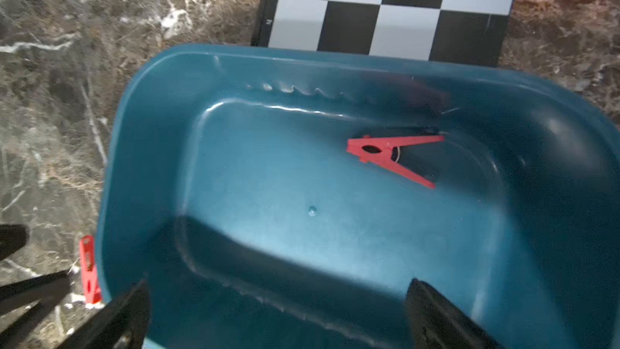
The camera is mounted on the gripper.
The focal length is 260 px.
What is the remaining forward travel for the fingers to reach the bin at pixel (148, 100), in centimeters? Close to 10.6 centimeters.
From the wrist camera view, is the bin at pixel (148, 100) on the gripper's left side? Yes.
